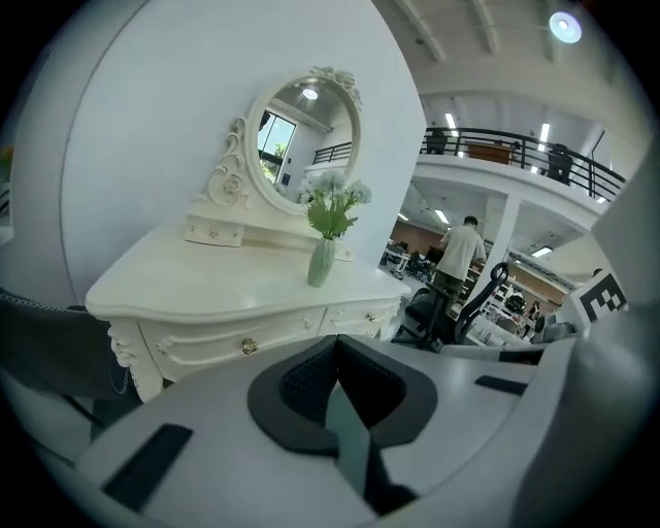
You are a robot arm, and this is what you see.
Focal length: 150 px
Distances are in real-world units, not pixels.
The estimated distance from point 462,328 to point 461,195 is 125.3 in.
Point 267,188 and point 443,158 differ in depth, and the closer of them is point 267,188.
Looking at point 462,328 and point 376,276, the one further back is point 462,328.
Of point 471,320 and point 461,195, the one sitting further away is point 461,195.
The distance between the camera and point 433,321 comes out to 42.7 in.
